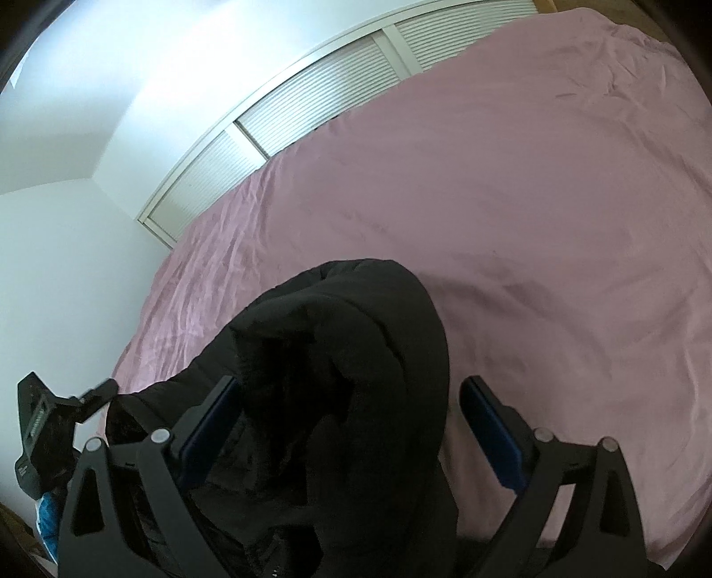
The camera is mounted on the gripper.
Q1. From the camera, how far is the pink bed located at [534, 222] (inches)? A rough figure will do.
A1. Approximately 8 in

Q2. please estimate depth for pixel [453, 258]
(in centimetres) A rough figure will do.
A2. Approximately 23 cm

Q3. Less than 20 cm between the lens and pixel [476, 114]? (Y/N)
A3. N

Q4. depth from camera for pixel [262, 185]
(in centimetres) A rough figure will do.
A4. Approximately 70 cm

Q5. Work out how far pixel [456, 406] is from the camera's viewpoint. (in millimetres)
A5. Approximately 160 mm

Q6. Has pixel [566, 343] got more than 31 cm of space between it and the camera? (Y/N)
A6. N

